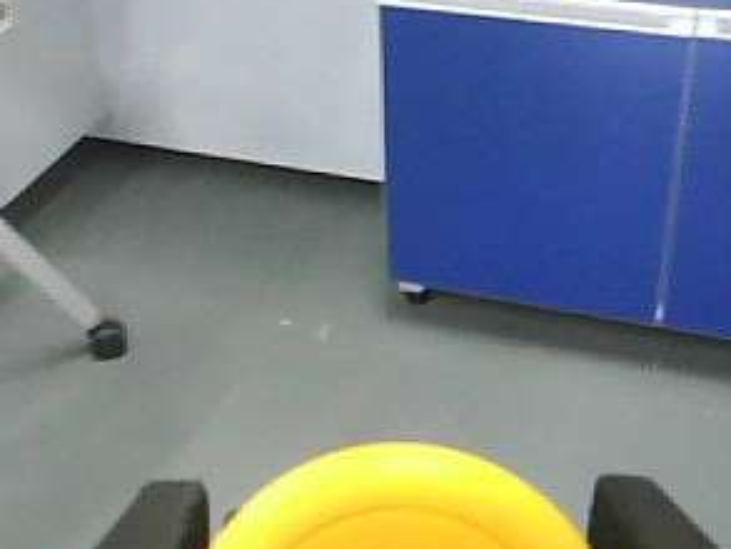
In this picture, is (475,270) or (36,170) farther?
(36,170)

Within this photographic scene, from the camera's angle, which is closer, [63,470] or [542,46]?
[542,46]

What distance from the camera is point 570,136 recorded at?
1577 millimetres

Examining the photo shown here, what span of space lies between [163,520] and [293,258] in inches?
75.22

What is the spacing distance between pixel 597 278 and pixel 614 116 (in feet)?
0.849

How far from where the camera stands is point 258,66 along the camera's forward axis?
2097 mm

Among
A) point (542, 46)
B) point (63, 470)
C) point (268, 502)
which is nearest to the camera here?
point (268, 502)

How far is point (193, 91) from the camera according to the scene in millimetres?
2180

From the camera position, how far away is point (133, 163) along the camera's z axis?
2300 mm

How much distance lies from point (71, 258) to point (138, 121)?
34.7 cm

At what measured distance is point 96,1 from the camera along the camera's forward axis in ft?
7.008

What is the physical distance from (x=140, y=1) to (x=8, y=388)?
2.364 feet

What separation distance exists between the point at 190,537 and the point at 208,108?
2.124 m

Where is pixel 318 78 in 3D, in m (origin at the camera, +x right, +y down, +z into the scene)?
(-0.079, -0.329, 2.066)

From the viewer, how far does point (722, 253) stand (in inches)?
63.12

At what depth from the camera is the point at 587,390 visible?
1.705 metres

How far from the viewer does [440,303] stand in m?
1.890

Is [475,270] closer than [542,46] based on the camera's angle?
No

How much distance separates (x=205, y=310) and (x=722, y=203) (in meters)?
0.790

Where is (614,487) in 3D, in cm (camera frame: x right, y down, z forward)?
(2.3, 2.0, 11.4)

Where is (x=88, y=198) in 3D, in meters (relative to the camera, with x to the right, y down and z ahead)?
(-0.491, -0.135, 2.202)

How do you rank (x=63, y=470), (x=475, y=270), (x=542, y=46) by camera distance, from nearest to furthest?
(x=542, y=46) < (x=63, y=470) < (x=475, y=270)

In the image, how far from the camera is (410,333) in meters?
1.829
